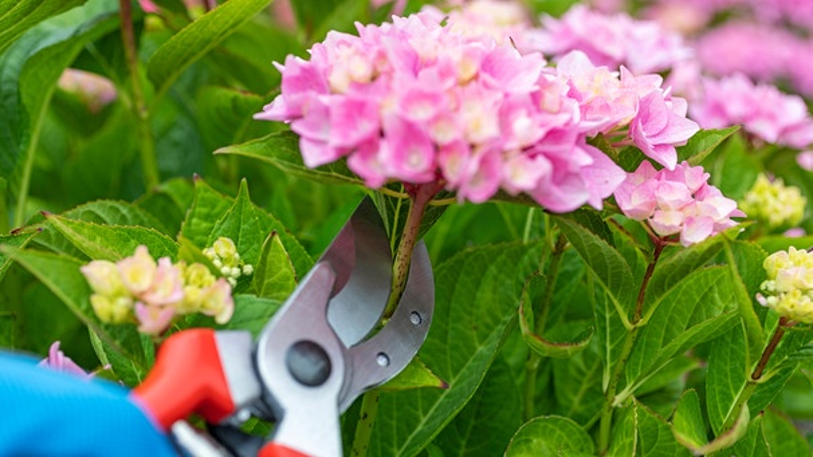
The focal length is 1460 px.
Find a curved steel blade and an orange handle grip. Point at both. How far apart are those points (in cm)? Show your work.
Curved steel blade: pixel (393, 334), depth: about 46.4 cm
Orange handle grip: pixel (187, 379), depth: about 39.9 cm
Gap in the image plane: about 5.6 cm
Depth gap = 46.4 - 39.9 = 6.5 cm
Straight-line distance = sqrt(gap in the image plane^2 + depth gap^2) = sqrt(5.6^2 + 6.5^2) = 8.6 cm
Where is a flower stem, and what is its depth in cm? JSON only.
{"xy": [541, 327], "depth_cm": 58.2}
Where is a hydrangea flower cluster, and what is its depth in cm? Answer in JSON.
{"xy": [470, 113], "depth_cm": 41.7}
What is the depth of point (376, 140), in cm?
42.0
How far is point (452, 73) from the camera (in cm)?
43.0
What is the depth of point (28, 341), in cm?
66.0
